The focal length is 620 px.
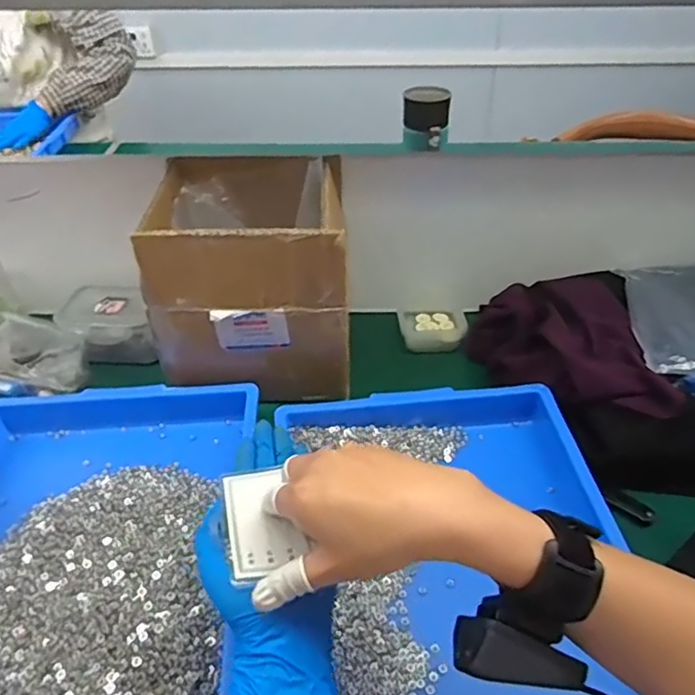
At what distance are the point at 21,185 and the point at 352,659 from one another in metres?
0.643

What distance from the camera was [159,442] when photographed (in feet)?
2.212

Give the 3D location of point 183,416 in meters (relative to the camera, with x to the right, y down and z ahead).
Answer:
(-0.182, 0.077, 0.691)

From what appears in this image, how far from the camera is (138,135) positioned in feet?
7.172

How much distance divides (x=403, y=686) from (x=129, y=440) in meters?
0.381

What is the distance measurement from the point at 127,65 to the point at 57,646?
1248 millimetres

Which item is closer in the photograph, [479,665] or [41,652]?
[479,665]

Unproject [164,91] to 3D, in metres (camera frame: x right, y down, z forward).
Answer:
(-0.635, -0.888, 2.154)

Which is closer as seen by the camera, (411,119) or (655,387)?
(655,387)

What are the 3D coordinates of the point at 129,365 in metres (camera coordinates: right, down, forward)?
(-0.266, 0.022, 0.758)

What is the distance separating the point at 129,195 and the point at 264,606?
1.810 ft

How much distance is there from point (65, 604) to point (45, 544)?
0.069 m

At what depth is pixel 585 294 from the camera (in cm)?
72.9

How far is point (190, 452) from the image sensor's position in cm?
66.3

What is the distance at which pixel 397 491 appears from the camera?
329 mm

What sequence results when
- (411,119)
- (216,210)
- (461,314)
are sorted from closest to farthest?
(216,210)
(461,314)
(411,119)

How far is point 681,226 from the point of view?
0.817 metres

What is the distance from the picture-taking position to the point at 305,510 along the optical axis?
34.2 centimetres

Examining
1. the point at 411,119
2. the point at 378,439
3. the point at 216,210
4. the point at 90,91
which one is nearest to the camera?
the point at 378,439

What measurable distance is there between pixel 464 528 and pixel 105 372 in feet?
1.834

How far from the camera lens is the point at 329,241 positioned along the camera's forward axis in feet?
1.903

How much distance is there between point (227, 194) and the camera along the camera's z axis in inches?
28.57

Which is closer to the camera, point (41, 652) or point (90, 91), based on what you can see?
point (41, 652)
